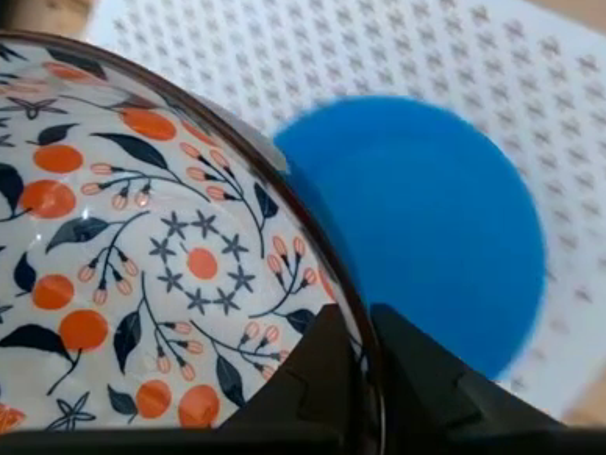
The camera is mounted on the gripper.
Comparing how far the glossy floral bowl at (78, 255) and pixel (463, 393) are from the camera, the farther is the glossy floral bowl at (78, 255).
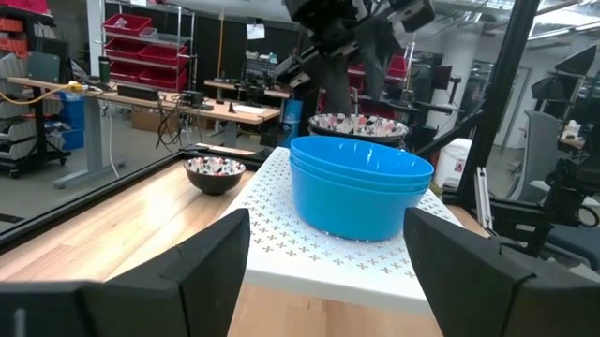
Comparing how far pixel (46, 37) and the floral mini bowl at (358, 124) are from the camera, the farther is pixel (46, 37).
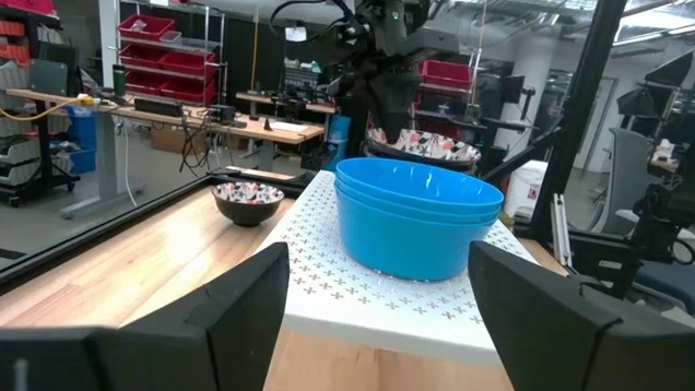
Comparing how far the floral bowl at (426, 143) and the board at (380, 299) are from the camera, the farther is the floral bowl.
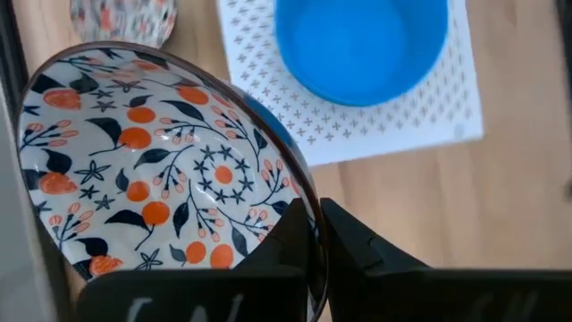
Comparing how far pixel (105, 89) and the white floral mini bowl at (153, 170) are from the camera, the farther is the white floral mini bowl at (153, 170).
